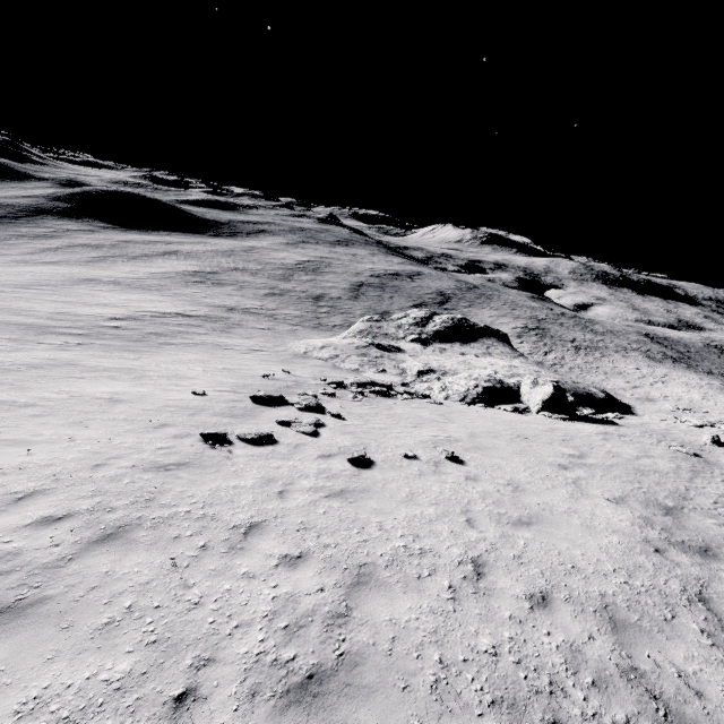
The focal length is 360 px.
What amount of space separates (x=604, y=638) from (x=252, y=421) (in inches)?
405

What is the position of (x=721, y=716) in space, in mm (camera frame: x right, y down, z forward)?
(4573, 4516, 4609)

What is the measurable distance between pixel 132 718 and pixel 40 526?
386 cm

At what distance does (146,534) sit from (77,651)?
201 cm

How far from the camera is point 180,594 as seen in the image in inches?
199

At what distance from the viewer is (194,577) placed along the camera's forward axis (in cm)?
537

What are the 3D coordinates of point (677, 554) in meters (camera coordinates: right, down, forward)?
(6.80, 4.16, 7.81)

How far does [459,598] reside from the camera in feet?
18.7

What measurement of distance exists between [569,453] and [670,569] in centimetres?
633

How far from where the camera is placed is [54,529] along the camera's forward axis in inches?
231

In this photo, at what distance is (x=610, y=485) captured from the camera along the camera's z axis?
1089 cm

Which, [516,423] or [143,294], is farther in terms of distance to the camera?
[143,294]

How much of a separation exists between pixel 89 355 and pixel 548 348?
56937mm

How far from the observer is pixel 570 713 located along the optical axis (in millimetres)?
4355

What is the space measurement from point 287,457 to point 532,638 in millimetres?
6543

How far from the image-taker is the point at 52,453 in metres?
8.31

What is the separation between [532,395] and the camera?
72.4 feet

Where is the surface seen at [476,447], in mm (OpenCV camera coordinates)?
(3985, 2964, 12562)

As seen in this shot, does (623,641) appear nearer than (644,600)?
Yes

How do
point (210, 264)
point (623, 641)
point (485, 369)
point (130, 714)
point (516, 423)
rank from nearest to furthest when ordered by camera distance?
point (130, 714) → point (623, 641) → point (516, 423) → point (485, 369) → point (210, 264)

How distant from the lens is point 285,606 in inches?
201

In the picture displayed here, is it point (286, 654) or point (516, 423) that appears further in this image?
point (516, 423)

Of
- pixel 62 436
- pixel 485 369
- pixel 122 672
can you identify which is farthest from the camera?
pixel 485 369
